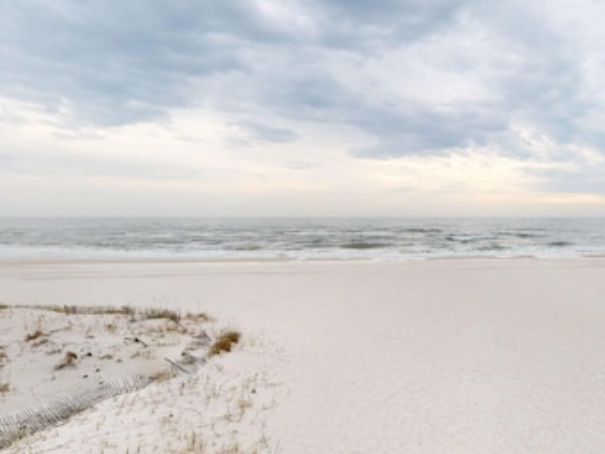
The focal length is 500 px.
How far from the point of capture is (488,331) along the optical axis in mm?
15474

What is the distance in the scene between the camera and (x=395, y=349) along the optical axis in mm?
13936

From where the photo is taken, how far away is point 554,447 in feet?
24.9

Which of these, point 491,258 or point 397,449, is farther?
point 491,258

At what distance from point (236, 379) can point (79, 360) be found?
4.40 m

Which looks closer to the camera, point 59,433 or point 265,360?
point 59,433

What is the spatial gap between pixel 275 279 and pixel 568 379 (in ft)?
67.4

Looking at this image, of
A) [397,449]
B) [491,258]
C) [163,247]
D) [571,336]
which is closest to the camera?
[397,449]

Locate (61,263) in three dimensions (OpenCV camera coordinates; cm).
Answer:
(-1726, 282, 4206)

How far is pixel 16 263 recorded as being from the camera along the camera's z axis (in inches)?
1676

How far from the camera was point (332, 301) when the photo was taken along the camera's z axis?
72.6 feet

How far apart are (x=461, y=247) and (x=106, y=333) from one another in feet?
143

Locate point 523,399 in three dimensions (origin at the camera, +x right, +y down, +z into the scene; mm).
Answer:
(4567, 3590, 9682)

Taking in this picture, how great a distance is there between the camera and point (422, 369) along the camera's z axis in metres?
12.1

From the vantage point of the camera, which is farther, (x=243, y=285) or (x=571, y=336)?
(x=243, y=285)

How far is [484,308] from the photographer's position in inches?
757

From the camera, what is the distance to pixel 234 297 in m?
24.0

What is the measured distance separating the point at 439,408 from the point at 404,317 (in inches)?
339

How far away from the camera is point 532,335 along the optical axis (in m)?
14.7

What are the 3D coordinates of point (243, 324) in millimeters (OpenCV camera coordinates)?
(-1860, 3392, 18145)

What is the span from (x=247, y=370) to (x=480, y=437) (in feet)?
20.6

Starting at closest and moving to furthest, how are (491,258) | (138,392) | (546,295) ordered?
(138,392)
(546,295)
(491,258)

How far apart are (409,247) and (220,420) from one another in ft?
151
